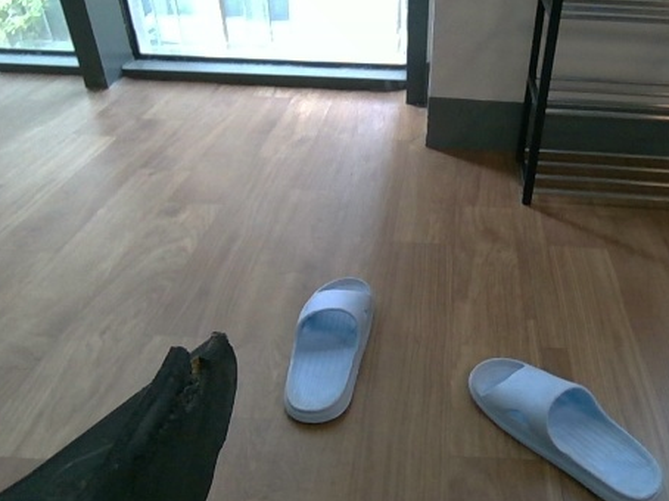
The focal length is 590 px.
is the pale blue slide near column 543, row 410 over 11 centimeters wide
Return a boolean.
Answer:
false
